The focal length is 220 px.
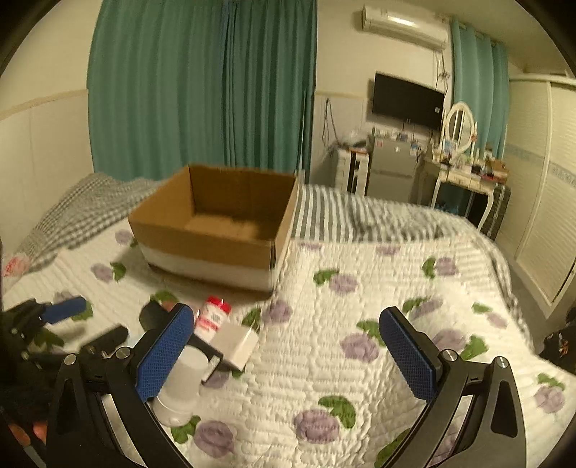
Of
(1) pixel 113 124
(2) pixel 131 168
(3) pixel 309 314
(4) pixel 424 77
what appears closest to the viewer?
(3) pixel 309 314

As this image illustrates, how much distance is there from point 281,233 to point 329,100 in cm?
203.9

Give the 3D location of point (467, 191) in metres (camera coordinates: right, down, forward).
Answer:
(1.907, -0.538, 1.737)

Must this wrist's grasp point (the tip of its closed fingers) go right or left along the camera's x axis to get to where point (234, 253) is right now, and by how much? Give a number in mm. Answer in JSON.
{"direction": "left", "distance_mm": 61}

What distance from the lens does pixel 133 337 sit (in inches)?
8.85

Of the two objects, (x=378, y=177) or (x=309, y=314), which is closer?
(x=309, y=314)

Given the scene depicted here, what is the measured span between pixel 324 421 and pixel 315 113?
2.226 m

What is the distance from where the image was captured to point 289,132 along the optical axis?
205.4 centimetres

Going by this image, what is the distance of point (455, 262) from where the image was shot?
314mm

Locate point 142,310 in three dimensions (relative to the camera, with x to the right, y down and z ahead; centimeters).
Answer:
(-19.7, 9.4, 24.6)

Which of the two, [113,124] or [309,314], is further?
[113,124]

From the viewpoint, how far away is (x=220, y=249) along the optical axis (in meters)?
0.249

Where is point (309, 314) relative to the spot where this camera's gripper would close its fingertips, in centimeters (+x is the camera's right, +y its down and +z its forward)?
(2.8, 6.0, 15.4)

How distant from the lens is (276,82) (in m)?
1.769

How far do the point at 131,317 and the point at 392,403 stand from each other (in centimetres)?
35.0

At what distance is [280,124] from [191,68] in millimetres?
1056

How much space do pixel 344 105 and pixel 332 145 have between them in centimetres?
43.2

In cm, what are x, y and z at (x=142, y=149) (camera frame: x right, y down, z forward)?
(-90.2, -57.5, 107.7)

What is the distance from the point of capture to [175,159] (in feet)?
4.616

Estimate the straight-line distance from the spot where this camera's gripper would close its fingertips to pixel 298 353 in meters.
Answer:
0.142

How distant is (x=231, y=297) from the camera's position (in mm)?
312

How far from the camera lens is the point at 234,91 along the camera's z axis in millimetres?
1866

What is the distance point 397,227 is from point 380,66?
2.045 metres

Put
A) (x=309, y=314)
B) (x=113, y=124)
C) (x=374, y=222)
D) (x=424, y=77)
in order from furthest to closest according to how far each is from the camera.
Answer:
(x=424, y=77), (x=113, y=124), (x=374, y=222), (x=309, y=314)

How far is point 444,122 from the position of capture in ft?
4.921

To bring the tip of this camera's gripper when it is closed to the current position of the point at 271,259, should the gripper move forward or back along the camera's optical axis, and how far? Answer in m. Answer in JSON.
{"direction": "forward", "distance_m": 0.125}
